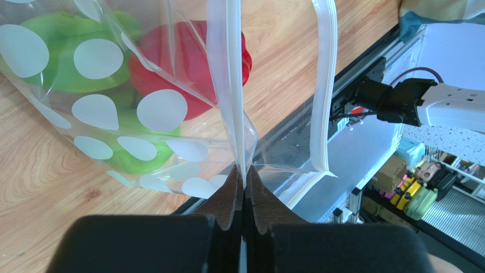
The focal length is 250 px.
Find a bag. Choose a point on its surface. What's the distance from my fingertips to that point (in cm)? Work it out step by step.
Where the fingertips would meet: pixel (244, 170), depth ≈ 14.9 cm
Bag: pixel (420, 204), depth ≈ 341.8 cm
Ahead = object depth − fingertip depth = 341.8 − 14.9 = 326.9 cm
Right of the fingertips ≈ 244.4 cm
Down from the fingertips ≈ 89.6 cm
Distance = √(ahead² + right² + down²) = √(326.9² + 244.4² + 89.6²) = 417.9 cm
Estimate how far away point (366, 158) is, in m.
0.83
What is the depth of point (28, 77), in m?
0.19
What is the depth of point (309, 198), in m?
0.68
